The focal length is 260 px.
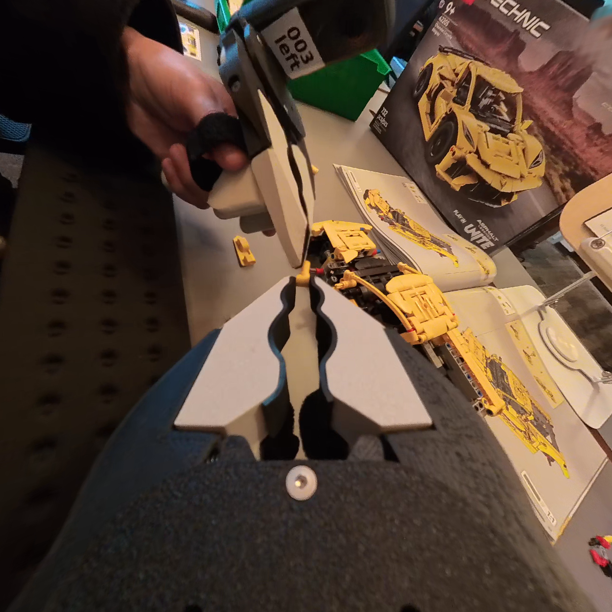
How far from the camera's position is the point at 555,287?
232.9 centimetres

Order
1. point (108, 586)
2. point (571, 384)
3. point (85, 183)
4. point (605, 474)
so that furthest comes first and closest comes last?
point (571, 384) > point (605, 474) > point (85, 183) > point (108, 586)

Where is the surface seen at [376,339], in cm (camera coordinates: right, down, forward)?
(2.5, 1.2, 9.0)

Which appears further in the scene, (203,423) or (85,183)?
(85,183)

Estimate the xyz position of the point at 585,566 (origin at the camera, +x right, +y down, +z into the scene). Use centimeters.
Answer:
(26.1, 24.4, 24.0)

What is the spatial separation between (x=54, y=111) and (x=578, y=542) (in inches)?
23.68

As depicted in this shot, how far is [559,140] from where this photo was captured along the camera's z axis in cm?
36.0

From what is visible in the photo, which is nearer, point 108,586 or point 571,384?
point 108,586

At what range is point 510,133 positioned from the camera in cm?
39.7

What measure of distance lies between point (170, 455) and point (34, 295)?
165 mm

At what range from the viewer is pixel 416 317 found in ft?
0.713

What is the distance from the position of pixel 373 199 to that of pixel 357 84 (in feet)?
0.860

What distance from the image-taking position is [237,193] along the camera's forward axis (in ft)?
0.523

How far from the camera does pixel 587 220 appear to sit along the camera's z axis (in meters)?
0.330

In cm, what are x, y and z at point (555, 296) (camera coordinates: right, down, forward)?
(41.6, -1.6, 42.7)

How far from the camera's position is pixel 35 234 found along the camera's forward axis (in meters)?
0.167

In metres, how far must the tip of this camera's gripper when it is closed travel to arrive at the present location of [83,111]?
0.225

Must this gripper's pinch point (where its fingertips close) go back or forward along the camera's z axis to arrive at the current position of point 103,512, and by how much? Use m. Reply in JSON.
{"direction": "back", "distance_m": 0.103}

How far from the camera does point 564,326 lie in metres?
0.464

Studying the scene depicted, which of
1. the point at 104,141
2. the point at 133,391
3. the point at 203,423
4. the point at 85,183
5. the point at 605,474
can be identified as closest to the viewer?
the point at 203,423

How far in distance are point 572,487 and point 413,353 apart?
1.228 feet

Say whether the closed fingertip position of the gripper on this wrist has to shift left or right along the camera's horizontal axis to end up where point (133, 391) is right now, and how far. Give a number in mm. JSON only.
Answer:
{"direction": "left", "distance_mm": 101}

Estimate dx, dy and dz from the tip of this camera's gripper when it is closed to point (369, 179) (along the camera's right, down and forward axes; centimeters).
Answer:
(11.2, -20.5, 29.4)

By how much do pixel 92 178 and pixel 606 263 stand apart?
0.536 m

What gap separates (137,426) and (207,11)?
73.2 cm

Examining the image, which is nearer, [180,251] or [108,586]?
[108,586]

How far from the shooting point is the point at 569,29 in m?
0.333
